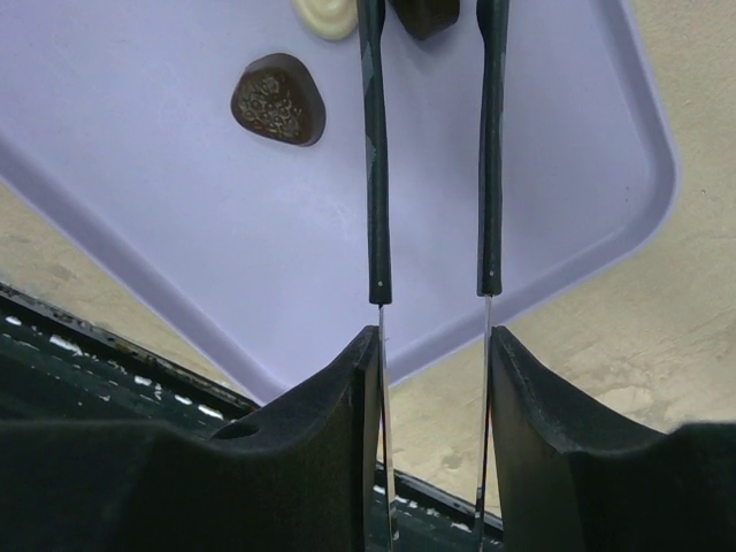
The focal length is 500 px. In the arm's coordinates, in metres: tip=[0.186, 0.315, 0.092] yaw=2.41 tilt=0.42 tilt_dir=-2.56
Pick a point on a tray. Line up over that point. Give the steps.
Tray: at (211, 212)
Spot straight below the gripper: (417, 234)
Gap right in the picture ≈ -0.083 m
Gap up in the picture ≈ 0.015 m
Picture right, in the arm's axes = (cos(yaw), sin(yaw)) = (cos(2.41), sin(2.41)) = (-0.744, 0.668)
Picture up, in the arm's axes = (-sin(yaw), cos(yaw)) = (-0.668, -0.744)
Move = gap right * picture right + gap up * picture up = -0.083 * (-0.744, 0.668) + 0.015 * (-0.668, -0.744) = (0.052, -0.067) m
New position = tip + move = (0.186, 0.315) + (0.052, -0.067) = (0.238, 0.248) m
Length of the move = sqrt(0.052^2 + (-0.067)^2) = 0.085 m
Lined up before the move (within 0.02 m)? 0.085 >= 0.02, so no
